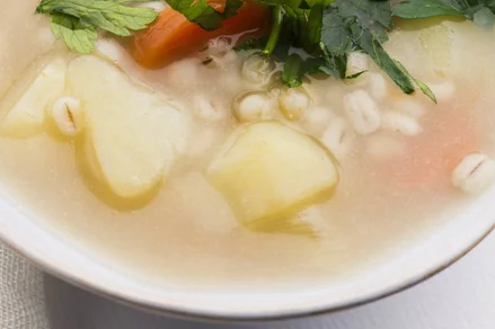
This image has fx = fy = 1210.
From the viewpoint of this photo, the carrot slice at pixel (191,34) is 24cm away.
From the viewpoint of this photo, the potato chunk at pixel (124,131) is 23cm away.
From the viewpoint of this photo, the pearl barley grain at pixel (474,174) is 22cm away.
From the viewpoint of this photo, the point at (241,91) is 24cm away.
From the viewpoint of this photo, the point at (115,34) is 24cm away.
From the viewpoint of this photo, the point at (470,64) is 24cm away.
In camera coordinates, the point at (344,225) has a depth of 22cm.
